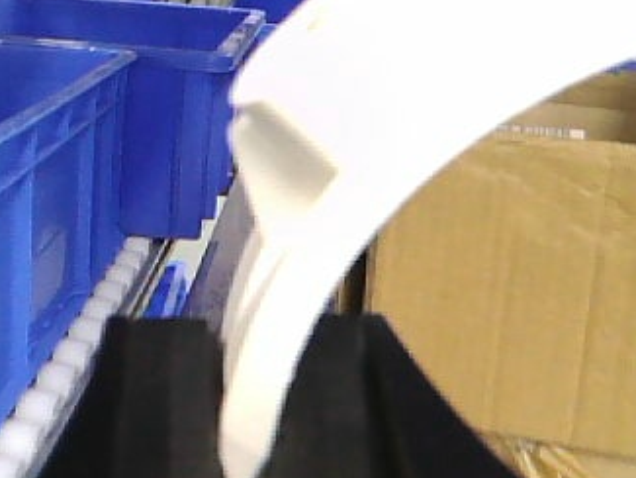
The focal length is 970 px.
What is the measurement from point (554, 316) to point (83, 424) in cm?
44.1

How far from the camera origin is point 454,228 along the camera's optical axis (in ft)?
1.677

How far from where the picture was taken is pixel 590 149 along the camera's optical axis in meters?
0.491

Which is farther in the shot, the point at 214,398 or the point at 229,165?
the point at 229,165

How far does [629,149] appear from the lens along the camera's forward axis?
1.607 ft

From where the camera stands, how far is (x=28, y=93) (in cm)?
79.5

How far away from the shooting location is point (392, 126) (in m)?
0.105

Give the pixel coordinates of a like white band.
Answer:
(402, 59)

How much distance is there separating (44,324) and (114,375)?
530 millimetres

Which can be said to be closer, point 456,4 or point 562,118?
point 456,4

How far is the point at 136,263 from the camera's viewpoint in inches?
32.17

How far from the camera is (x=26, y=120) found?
50.4 cm

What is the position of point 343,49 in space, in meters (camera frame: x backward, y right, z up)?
(-0.111, 0.003, 0.022)

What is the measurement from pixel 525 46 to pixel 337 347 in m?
0.039

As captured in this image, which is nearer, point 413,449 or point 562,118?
point 413,449

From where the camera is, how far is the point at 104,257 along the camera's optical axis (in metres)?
0.779

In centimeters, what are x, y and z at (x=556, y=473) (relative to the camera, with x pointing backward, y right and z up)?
(-53.9, 12.3, -12.0)

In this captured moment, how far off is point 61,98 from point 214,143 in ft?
0.917
